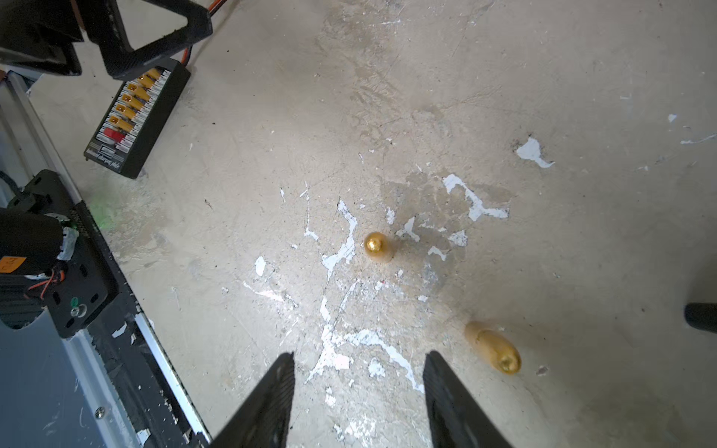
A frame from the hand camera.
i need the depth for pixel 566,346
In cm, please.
Looks like 19.5 cm.
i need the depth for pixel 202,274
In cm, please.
Looks like 26.3 cm.
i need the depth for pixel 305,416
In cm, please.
Looks like 21.9 cm.
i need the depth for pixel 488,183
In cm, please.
Looks like 22.8 cm.
